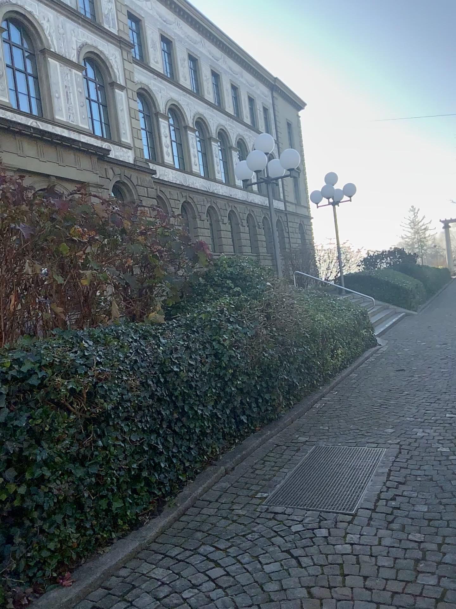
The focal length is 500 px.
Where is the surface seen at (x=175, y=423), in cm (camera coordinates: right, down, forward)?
(-42, 102, 410)

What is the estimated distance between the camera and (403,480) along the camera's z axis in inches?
147

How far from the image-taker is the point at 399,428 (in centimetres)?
491

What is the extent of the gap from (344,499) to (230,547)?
941 millimetres

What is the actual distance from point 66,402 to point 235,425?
225 cm

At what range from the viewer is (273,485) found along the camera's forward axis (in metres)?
3.88

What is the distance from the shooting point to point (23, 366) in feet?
9.90

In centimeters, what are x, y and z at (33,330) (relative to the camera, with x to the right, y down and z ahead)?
(-161, 27, 418)

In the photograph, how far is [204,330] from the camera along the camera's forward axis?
491cm

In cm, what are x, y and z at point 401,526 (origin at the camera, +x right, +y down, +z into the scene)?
(106, 139, 307)

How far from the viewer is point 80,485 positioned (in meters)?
2.97

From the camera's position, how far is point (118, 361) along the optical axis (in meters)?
3.63

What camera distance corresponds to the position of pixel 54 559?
276 centimetres

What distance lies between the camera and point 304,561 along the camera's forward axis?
2.79 m

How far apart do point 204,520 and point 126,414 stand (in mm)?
893

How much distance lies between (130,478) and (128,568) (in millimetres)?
656
